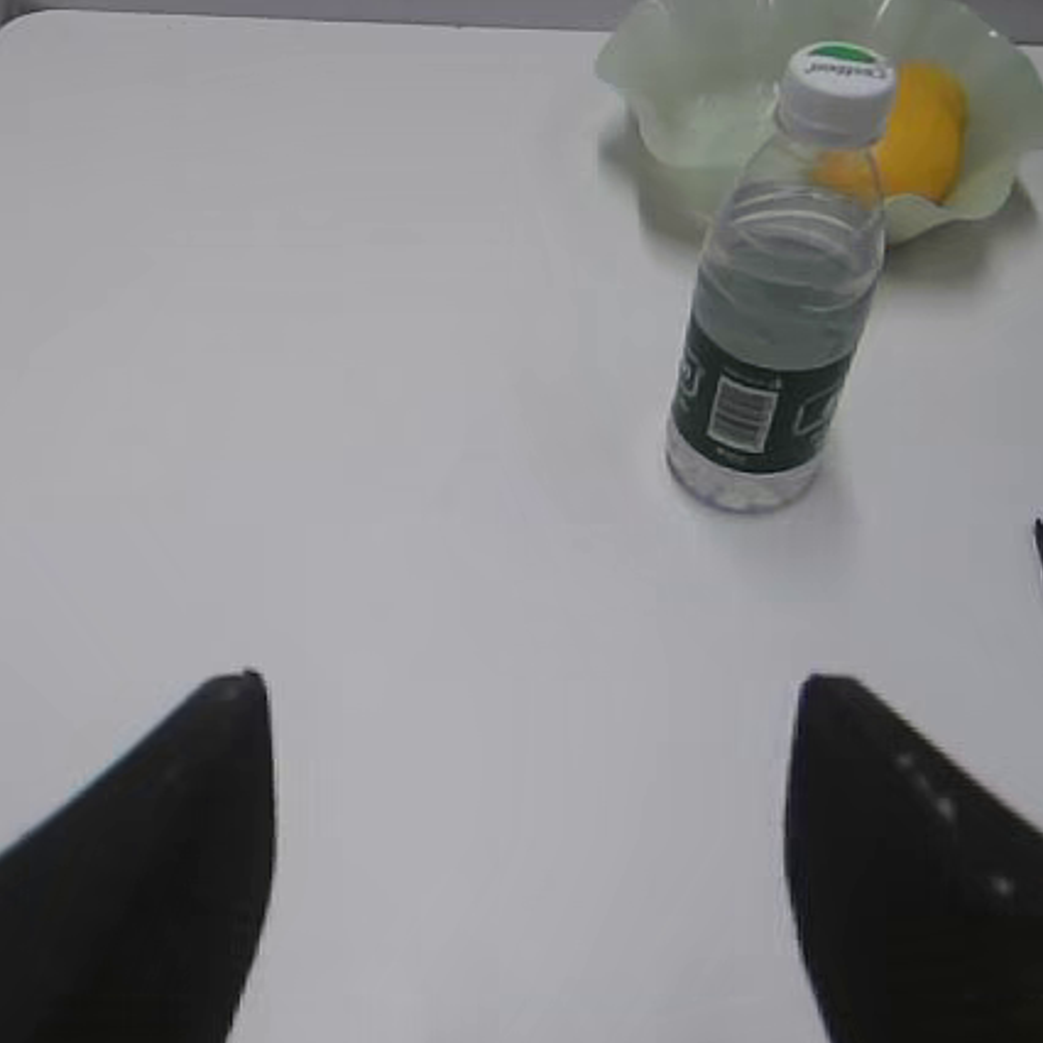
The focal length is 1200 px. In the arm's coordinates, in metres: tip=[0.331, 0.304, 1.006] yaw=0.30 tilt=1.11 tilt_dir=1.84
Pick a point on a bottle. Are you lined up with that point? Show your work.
Bottle: at (772, 317)
Spot straight below the gripper: below the picture
Gap right in the picture ≈ 0.095 m
Gap up in the picture ≈ 0.235 m
Picture right, in the arm's axes = (cos(yaw), sin(yaw)) = (cos(0.30), sin(0.30)) = (0.955, 0.296)
Picture up, in the arm's axes = (-sin(yaw), cos(yaw)) = (-0.296, 0.955)
Move = gap right × picture right + gap up × picture up = 0.095 × (0.955, 0.296) + 0.235 × (-0.296, 0.955) = (0.021, 0.253) m
Goal = tip + move = (0.331, 0.304) + (0.021, 0.253) = (0.352, 0.557) m
Distance to move = √(0.021² + 0.253²) = 0.254 m
Lined up (within 0.02 m)? 0.254 ≥ 0.02, so no
